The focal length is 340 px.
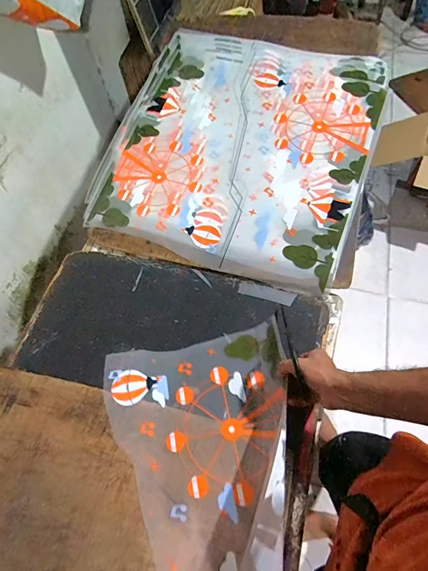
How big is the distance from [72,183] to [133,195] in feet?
1.891

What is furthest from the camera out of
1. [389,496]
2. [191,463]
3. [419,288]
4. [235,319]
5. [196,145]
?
[419,288]

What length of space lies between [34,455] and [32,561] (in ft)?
0.480

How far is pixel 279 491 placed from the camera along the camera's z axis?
48.8cm

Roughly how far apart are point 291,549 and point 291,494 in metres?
0.071

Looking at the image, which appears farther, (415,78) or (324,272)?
(415,78)

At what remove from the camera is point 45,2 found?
0.802 m

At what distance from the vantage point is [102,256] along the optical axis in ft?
2.597

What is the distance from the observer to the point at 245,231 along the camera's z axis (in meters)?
0.755

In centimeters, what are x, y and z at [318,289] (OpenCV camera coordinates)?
(21.7, 0.9, 69.9)

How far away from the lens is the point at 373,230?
1.636 metres

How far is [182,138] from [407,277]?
48.42 inches

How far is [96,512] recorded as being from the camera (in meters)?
0.538

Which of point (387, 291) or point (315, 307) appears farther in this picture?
point (387, 291)

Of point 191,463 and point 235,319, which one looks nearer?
point 191,463

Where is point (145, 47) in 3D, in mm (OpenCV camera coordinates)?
(-219, -763, 1081)

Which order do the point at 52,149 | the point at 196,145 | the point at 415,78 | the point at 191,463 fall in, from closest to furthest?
the point at 191,463 → the point at 196,145 → the point at 52,149 → the point at 415,78

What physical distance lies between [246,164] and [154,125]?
283mm

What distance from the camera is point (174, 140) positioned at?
0.871 meters

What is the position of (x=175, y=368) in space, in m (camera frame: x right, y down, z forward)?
(-0.073, 0.158, 0.647)

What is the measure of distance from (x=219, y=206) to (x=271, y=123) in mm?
263

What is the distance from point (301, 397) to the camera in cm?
56.7

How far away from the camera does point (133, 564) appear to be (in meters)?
0.501
